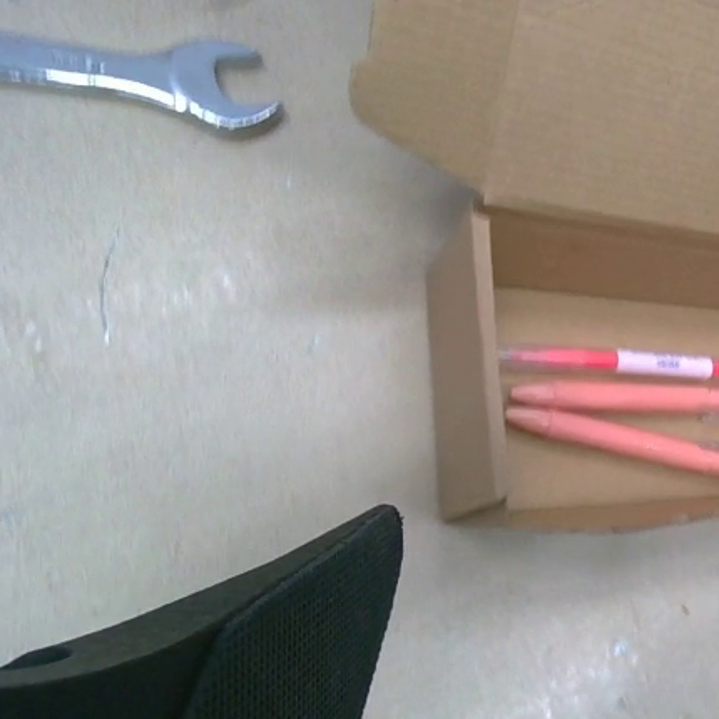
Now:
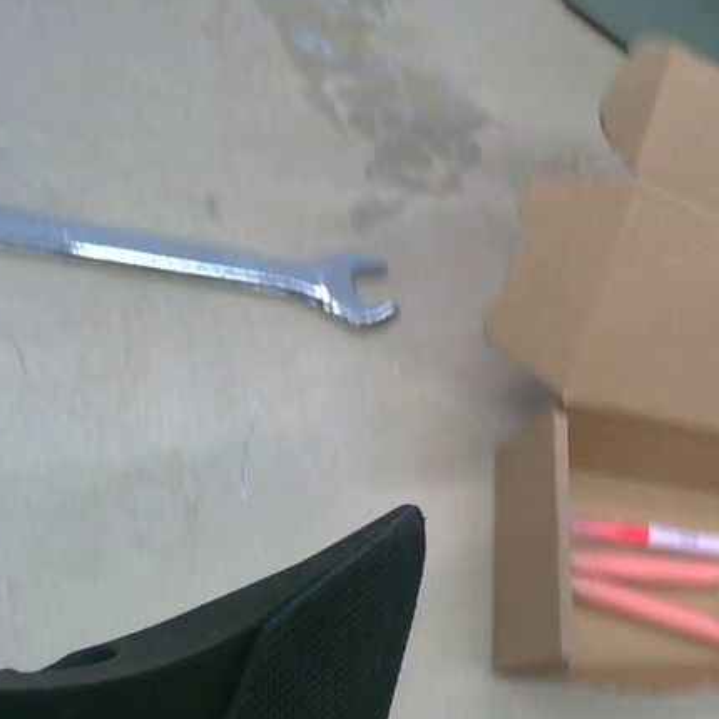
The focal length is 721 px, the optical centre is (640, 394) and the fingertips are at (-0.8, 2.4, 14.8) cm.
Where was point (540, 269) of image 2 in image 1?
[417, 21]
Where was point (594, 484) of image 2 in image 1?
[541, 300]
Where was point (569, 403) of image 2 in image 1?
[491, 205]
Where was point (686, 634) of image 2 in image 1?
[668, 464]
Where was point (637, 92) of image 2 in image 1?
out of view
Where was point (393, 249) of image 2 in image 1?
[269, 33]
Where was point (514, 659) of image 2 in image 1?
[461, 507]
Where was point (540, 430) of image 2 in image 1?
[461, 239]
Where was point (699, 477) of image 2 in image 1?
[676, 290]
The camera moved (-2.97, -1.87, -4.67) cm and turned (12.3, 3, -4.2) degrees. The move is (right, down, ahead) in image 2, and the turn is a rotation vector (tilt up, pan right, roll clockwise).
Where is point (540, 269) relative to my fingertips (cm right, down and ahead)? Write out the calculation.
Same point in image 1: (417, 21)
Lens distortion: small
With the camera's turn undone = (417, 21) rotated by (-12.3, -3, 4.2) degrees = (416, 181)
Disparity in x = 416 − 540 = -124 px
Pixels from centre = 416 − 640 = -224 px
Depth = (focal length × move right − pixels from centre × move ahead) ÷ disparity = (721 × (-2.97) − (-224) × (-4.67)) ÷ (-124) = (-2141.37 − 1046.08) ÷ (-124) = -3187.45 ÷ (-124) = 25.7 cm
Right of the camera = (x − centre x) × depth ÷ focal length = (540 − 640) × 25.7 ÷ 721 = -3.6 cm
Down from the camera = (y − centre y) × depth ÷ focal length = (269 − 394) × 25.7 ÷ 721 = -4.5 cm
Offset = (right, down, depth) − fingertips = (-3.6, -4.5, 25.7) − (-0.8, 2.4, 14.8) = (-2.8, -6.9, 10.9) cm
If I closed now, would that point be between the fingertips? no
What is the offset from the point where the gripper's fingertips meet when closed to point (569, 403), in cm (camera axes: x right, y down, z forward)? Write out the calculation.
Same point in image 1: (491, 205)
Lens distortion: small
With the camera's turn undone = (491, 205) rotated by (-12.3, -3, 4.2) degrees = (465, 351)
Disparity in x = 465 − 569 = -104 px
Pixels from centre = 465 − 640 = -175 px
Depth = (focal length × move right − pixels from centre × move ahead) ÷ disparity = (721 × (-2.97) − (-175) × (-4.67)) ÷ (-104) = (-2141.37 − 817.25) ÷ (-104) = -2958.62 ÷ (-104) = 28.4 cm
Right of the camera = (x − centre x) × depth ÷ focal length = (569 − 640) × 28.4 ÷ 721 = -2.8 cm
Down from the camera = (y − centre y) × depth ÷ focal length = (403 − 394) × 28.4 ÷ 721 = 0.4 cm
Offset = (right, down, depth) − fingertips = (-2.8, 0.4, 28.4) − (-0.8, 2.4, 14.8) = (-2.0, -2.0, 13.6) cm
If I closed now, would that point be between the fingertips? no
